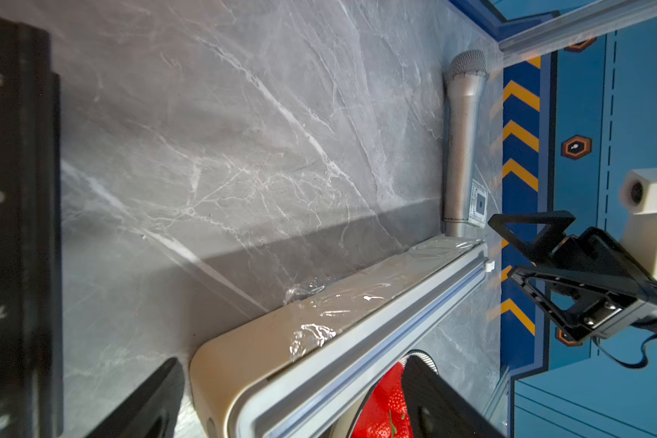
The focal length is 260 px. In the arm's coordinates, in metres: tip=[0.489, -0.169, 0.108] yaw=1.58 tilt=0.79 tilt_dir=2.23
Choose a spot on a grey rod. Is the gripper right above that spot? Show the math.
Grey rod: at (460, 159)
Where the gripper would land: (207, 305)
Offset right in the image ≈ 0.345 m
Offset up in the image ≈ 0.130 m
Image right, in the arm's axes = (cos(yaw), sin(yaw)) = (cos(1.58), sin(1.58)) = (-0.009, 1.000)
Image up, in the arm's axes = (-sin(yaw), cos(yaw)) = (-1.000, -0.009)
Move = offset right * image right + offset up * image up = 0.345 * (-0.009, 1.000) + 0.130 * (-1.000, -0.009) = (-0.133, 0.344) m
Goal = tip + move = (0.489, -0.169) + (-0.133, 0.344) = (0.356, 0.175) m
Length of the move = sqrt((-0.133)^2 + 0.344^2) = 0.369 m
Lined up (within 0.02 m)? 0.369 >= 0.02, so no
